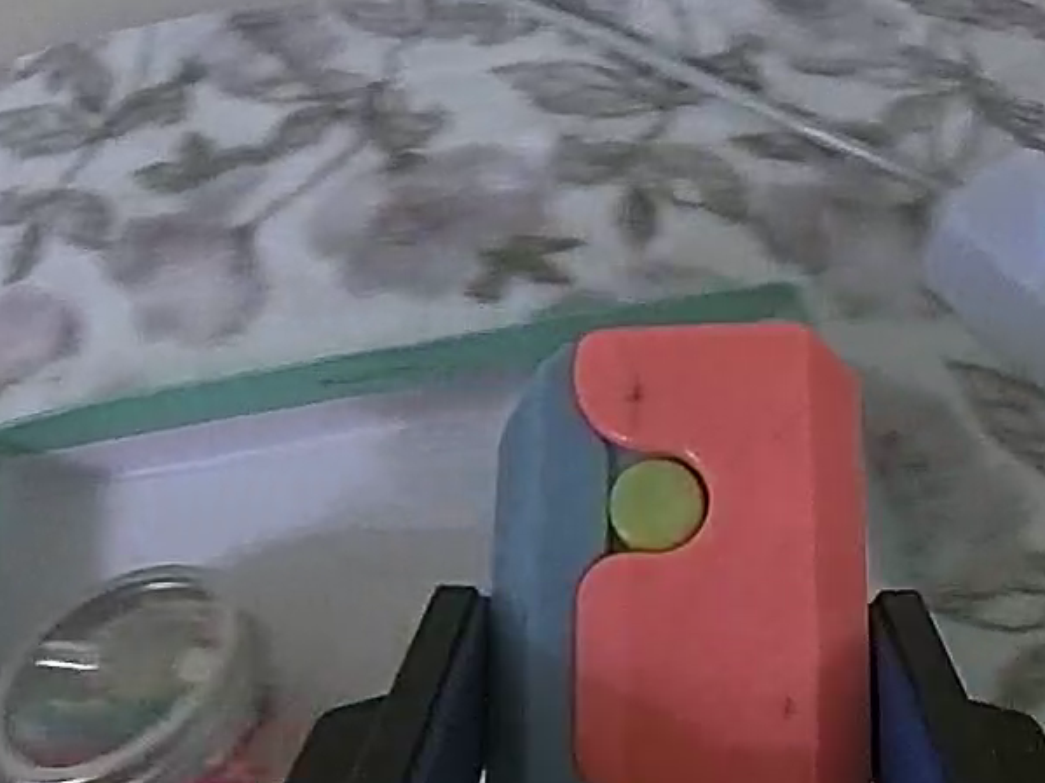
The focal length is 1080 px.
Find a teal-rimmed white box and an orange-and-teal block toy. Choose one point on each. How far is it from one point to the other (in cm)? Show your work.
Teal-rimmed white box: pixel (330, 485), depth ≈ 27.5 cm
Orange-and-teal block toy: pixel (679, 532), depth ≈ 10.9 cm
Gap across the image ≈ 9.3 cm
Depth gap = 27.5 - 10.9 = 16.6 cm
Straight-line distance = √(gap across the image² + depth gap²) = √(9.3² + 16.6²) = 19.0 cm
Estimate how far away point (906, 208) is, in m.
0.336
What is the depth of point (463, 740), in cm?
10.0
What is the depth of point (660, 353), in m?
0.118
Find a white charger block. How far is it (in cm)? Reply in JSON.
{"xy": [1028, 257], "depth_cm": 28.7}
